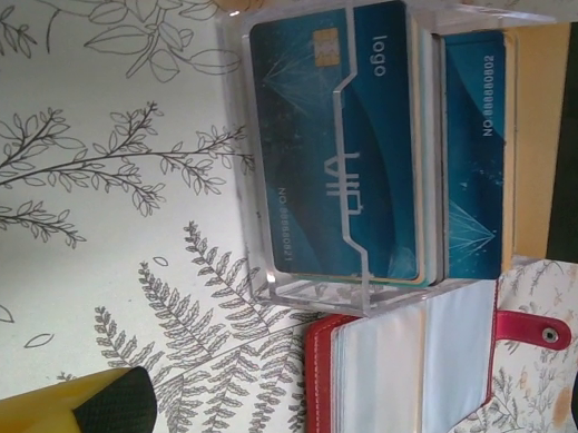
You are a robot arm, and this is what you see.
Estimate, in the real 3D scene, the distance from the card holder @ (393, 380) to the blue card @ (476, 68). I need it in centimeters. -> 15.2 cm
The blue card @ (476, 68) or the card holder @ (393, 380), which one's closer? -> the blue card
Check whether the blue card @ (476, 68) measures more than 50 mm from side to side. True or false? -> false
